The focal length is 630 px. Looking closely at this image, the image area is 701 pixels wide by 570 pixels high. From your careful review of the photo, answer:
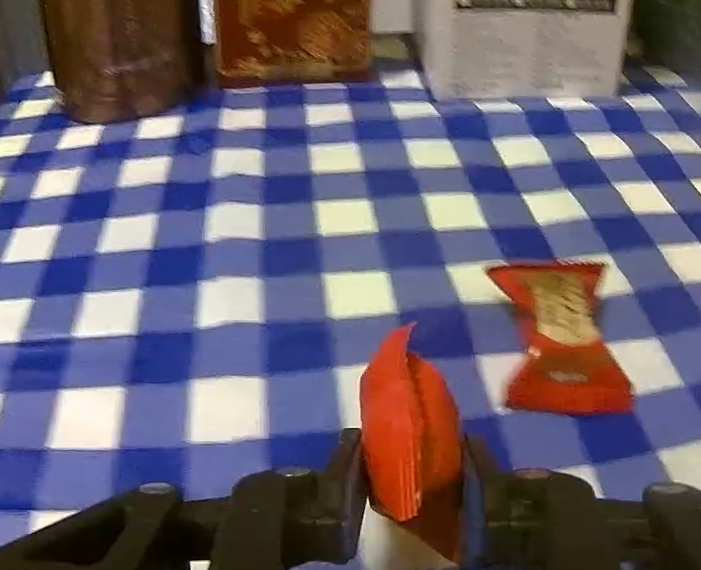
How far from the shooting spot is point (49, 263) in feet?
0.921

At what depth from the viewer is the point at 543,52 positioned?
1.245ft

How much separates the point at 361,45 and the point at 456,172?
132 mm

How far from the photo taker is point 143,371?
23.2 centimetres

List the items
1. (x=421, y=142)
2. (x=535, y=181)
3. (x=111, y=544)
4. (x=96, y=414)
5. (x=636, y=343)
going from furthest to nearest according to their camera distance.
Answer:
(x=421, y=142) > (x=535, y=181) > (x=636, y=343) > (x=96, y=414) > (x=111, y=544)

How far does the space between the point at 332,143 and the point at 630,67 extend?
0.267 m

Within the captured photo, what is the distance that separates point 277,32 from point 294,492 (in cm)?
35.3

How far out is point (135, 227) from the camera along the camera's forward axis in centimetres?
30.0

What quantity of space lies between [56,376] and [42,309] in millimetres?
43

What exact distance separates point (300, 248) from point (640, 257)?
162 millimetres

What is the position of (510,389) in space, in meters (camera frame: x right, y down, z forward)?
(0.055, 0.036, 0.210)

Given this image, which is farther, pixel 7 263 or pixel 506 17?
pixel 506 17

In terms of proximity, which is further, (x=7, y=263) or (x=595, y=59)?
(x=595, y=59)

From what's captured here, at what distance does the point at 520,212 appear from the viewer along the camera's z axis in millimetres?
307

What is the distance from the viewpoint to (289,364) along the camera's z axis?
0.235 m

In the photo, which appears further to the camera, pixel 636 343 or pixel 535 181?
pixel 535 181

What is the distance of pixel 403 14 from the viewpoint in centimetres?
47.8

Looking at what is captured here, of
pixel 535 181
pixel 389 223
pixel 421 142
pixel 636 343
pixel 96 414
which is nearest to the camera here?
pixel 96 414

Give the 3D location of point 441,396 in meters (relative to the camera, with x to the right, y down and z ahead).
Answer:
(0.020, 0.025, 0.138)

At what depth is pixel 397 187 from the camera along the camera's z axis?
0.323 metres

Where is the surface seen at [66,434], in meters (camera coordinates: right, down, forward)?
(-0.105, 0.054, 0.209)

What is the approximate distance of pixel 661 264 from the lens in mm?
275

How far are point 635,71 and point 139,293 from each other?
401mm
